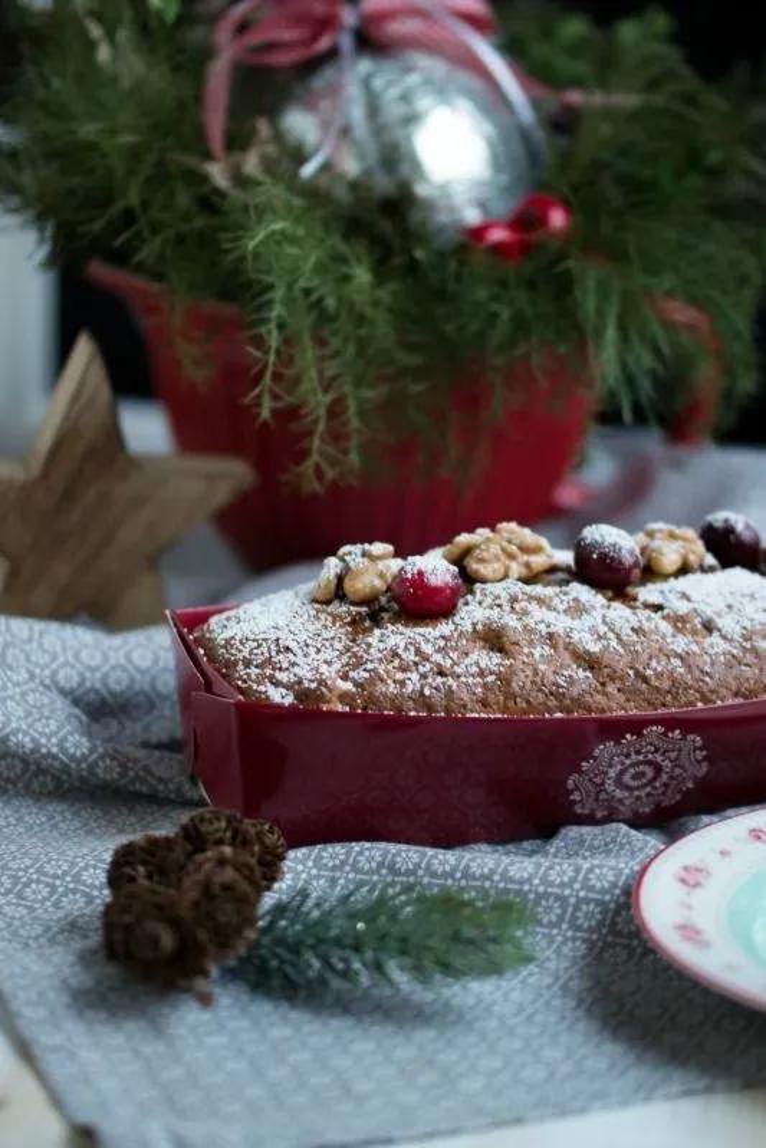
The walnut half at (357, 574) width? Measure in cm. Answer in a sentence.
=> The real-world width of the walnut half at (357, 574) is close to 2.0 cm.
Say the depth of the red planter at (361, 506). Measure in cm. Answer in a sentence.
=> The red planter at (361, 506) sits 101.9 cm from the camera.
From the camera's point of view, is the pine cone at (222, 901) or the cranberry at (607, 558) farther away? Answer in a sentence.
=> When the cranberry at (607, 558) and the pine cone at (222, 901) are compared by camera distance, the farther is the cranberry.
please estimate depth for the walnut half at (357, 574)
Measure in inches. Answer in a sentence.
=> The range from the camera to the walnut half at (357, 574) is 30.6 in.
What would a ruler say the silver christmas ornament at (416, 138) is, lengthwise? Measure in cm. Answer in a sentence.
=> The estimated length of the silver christmas ornament at (416, 138) is 10.6 cm.
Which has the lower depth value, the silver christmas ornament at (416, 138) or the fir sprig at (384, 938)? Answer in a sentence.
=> Between the silver christmas ornament at (416, 138) and the fir sprig at (384, 938), the one that comes first in depth is the fir sprig.
